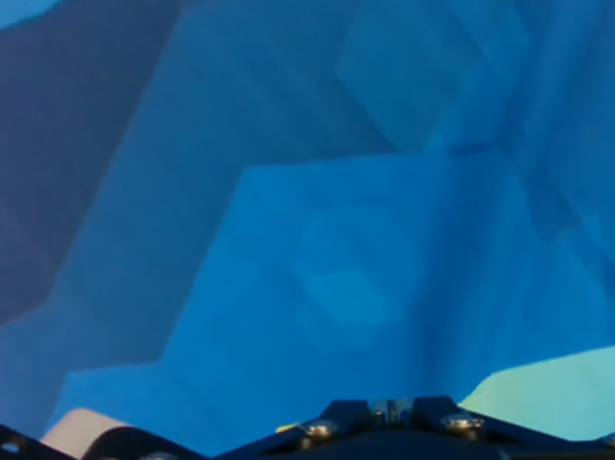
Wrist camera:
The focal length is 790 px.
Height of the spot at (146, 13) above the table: 0 cm
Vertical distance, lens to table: 36 cm
